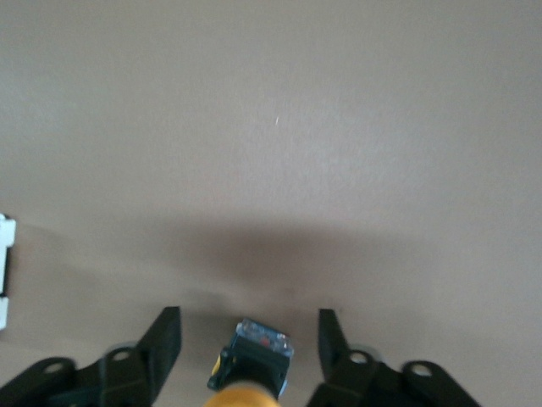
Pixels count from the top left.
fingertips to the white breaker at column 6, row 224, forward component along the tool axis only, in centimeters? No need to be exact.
5 centimeters
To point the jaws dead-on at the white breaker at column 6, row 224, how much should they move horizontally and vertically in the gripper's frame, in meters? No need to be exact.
left 0.16 meters, up 0.04 meters
